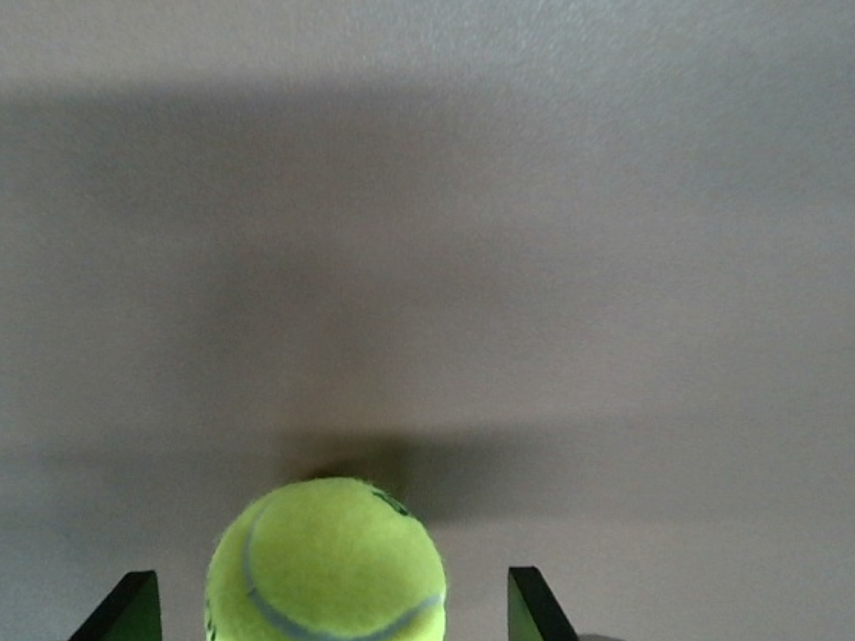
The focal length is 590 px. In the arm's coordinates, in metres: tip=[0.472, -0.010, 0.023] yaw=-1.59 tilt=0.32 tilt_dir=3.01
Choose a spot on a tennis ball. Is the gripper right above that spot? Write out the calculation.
Tennis ball: pixel (327, 583)
Where the gripper would land: (334, 579)
Offset right in the picture ≈ 0.000 m
Offset up in the picture ≈ 0.014 m
Picture right, in the arm's axes = (cos(yaw), sin(yaw)) = (cos(-1.59), sin(-1.59)) = (-0.019, -1.000)
Picture up, in the arm's axes = (-sin(yaw), cos(yaw)) = (1.000, -0.019)
Move = offset right * picture right + offset up * picture up = 0.000 * (-0.019, -1.000) + 0.014 * (1.000, -0.019) = (0.014, 0.000) m
New position = tip + move = (0.472, -0.010) + (0.014, 0.000) = (0.486, -0.010) m
Length of the move = sqrt(0.014^2 + 0.000^2) = 0.014 m
Lined up (within 0.02 m)? 0.014 < 0.02, so yes
